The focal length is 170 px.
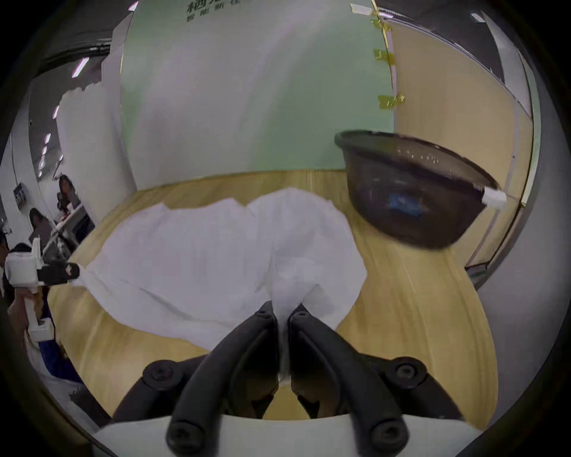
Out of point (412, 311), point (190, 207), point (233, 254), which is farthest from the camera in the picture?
point (190, 207)

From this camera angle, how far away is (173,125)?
481 millimetres

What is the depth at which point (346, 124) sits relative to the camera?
456 millimetres

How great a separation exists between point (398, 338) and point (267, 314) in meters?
0.168

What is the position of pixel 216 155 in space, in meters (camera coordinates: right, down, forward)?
(-0.250, -0.266, 0.547)

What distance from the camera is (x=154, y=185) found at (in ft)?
2.047

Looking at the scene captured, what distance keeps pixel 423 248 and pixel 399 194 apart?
123mm

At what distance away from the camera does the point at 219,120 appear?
478mm

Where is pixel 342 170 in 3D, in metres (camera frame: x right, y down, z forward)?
(0.191, -0.197, 0.532)

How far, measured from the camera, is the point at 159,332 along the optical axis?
15.6cm

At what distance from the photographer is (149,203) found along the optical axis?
1.628ft

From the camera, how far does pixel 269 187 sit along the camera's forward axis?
464mm

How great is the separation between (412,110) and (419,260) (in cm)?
55.2

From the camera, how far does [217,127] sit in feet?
1.611

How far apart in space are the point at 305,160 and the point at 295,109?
0.174 meters

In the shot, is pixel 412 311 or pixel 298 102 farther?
pixel 298 102

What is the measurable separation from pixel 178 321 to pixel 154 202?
518mm

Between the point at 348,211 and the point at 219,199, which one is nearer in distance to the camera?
the point at 348,211

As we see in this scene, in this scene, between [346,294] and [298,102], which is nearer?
[346,294]

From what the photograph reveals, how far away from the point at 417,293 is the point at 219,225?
337 mm

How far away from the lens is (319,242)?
0.846 ft

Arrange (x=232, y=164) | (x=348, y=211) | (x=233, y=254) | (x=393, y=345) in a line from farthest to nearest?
1. (x=232, y=164)
2. (x=348, y=211)
3. (x=233, y=254)
4. (x=393, y=345)

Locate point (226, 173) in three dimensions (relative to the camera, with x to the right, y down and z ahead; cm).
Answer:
(-22.1, -20.5, 58.3)
